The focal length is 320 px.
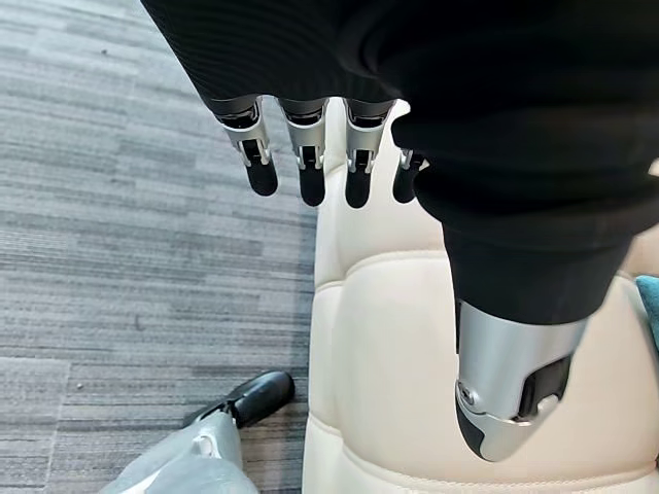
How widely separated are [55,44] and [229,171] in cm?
43.8

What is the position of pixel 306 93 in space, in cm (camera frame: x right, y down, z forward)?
(-0.8, -4.4, 8.2)

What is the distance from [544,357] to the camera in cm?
6.5

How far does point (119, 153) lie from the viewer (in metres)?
0.61

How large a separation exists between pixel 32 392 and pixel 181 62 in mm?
626

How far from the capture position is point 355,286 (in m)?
0.35

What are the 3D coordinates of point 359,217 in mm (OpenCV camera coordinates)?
(26, -54, 360)

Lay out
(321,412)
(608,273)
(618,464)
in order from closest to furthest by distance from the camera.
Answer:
(608,273) < (618,464) < (321,412)

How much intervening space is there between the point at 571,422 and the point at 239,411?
43.6 cm

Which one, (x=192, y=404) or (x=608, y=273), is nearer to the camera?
(x=608, y=273)

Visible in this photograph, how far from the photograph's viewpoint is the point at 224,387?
544mm

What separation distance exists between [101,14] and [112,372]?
2.453 feet

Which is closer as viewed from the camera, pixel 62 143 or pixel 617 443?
pixel 617 443

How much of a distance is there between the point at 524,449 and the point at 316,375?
277mm

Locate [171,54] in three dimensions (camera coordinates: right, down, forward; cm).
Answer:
(-36.0, -45.9, 69.7)

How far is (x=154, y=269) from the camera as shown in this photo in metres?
0.57

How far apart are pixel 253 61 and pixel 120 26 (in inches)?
35.34

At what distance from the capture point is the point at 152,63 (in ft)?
2.24

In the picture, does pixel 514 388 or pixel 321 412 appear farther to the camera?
pixel 321 412

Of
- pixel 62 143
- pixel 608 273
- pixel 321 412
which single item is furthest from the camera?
pixel 62 143

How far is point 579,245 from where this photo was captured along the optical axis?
51 millimetres

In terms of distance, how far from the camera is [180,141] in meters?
0.65

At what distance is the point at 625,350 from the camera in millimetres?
291
